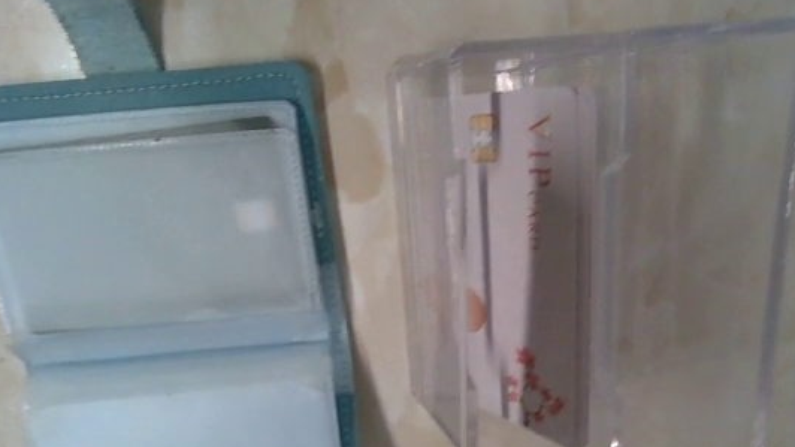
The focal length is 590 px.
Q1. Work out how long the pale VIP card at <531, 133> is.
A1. 86 mm.

